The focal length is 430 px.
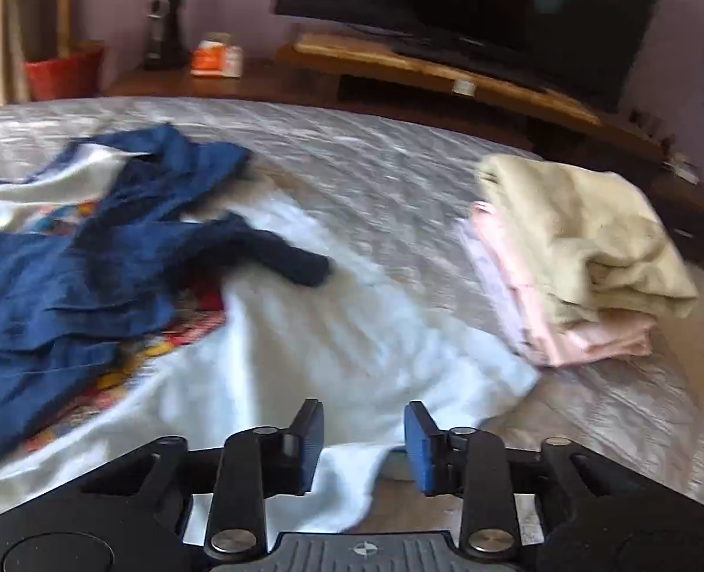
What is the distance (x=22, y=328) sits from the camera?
222mm

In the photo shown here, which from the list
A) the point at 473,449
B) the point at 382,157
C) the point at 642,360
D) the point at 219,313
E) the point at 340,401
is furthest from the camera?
the point at 382,157

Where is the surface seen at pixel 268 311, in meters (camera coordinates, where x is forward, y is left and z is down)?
(0.285, 0.055, 0.016)

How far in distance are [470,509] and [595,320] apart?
254 mm

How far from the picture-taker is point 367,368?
26.4cm

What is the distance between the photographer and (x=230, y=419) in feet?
0.727

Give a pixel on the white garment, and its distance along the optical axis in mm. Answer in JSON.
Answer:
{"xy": [343, 329], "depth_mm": 284}

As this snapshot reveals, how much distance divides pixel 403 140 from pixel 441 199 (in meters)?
0.134

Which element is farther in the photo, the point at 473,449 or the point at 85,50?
the point at 85,50

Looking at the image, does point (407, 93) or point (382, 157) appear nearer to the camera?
point (382, 157)

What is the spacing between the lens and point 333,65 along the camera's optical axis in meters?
0.931

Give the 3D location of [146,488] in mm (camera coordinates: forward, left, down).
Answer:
(66, 37, 36)

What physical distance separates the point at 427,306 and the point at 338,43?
2.910 feet

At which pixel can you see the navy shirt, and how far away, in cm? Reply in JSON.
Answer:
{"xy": [51, 276], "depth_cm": 25.2}

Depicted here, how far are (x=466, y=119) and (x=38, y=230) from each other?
99.3cm

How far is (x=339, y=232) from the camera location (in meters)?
0.362

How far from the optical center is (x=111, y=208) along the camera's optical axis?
0.319m

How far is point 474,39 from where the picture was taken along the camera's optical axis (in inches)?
40.64

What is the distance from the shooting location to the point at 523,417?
0.254m
